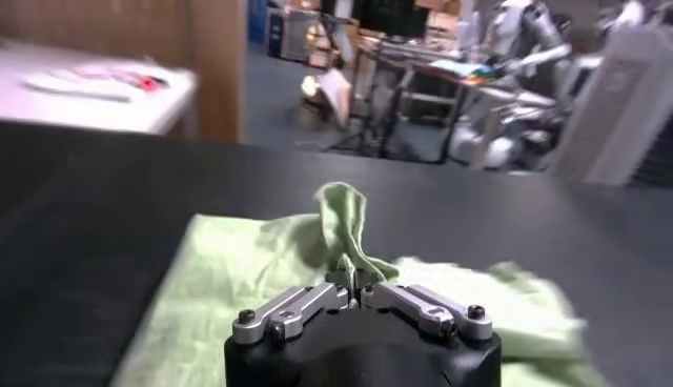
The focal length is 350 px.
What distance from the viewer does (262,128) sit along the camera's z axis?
2.94m

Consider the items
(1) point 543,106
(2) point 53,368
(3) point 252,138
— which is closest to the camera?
(2) point 53,368

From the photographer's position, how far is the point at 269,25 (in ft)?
20.28

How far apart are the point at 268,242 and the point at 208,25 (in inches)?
37.58

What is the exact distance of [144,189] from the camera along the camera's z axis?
0.43 m

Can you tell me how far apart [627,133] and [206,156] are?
53.73 inches

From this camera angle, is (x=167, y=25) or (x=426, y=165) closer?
(x=426, y=165)

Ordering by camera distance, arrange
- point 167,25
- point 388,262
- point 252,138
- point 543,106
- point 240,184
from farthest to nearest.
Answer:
point 252,138 > point 543,106 > point 167,25 > point 240,184 > point 388,262

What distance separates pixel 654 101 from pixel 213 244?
1.40 m

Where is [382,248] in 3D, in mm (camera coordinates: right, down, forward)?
(54, 64, 410)

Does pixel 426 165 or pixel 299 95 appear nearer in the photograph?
pixel 426 165

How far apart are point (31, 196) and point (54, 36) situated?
3.391 ft

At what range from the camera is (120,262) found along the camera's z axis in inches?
12.45

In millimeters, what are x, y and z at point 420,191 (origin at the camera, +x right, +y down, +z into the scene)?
(134, -4, 558)

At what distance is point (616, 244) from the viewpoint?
0.52 meters

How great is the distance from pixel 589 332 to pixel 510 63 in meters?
2.56

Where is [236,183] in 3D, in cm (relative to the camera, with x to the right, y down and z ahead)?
(-14.0, -1.5, 47.8)

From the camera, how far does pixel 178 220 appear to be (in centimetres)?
38.6

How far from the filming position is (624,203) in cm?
65.5

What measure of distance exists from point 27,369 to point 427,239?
391mm

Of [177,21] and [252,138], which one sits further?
[252,138]

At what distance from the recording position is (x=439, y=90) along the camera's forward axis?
3.83 m

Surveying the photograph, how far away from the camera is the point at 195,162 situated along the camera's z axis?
512mm
